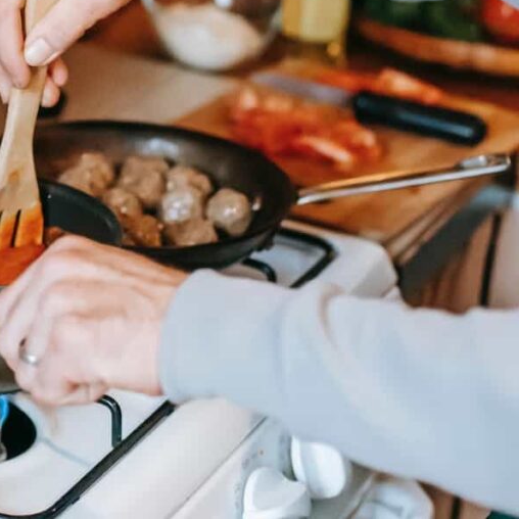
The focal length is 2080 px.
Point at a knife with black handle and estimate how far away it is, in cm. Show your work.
Pixel: (386, 109)
Endpoints: (254, 76), (484, 134)
Size in the image = √((484 − 254)² + (134 − 76)²) = 237 px
True size ≈ 21.4 cm
Depth = focal length × true size / size in the image = 2080 × 21.4 / 237 = 187.8 cm
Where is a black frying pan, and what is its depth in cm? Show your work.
Pixel: (223, 176)
Endpoints: (35, 151), (508, 168)
Size in the image = √((508 − 35)² + (168 − 151)²) = 473 px
True size ≈ 37.2 cm
Depth = focal length × true size / size in the image = 2080 × 37.2 / 473 = 163.6 cm
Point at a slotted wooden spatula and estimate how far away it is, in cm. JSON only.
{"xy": [15, 149], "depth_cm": 138.5}
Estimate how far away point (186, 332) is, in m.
1.160
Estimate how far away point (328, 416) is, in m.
1.129
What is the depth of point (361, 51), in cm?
211.5
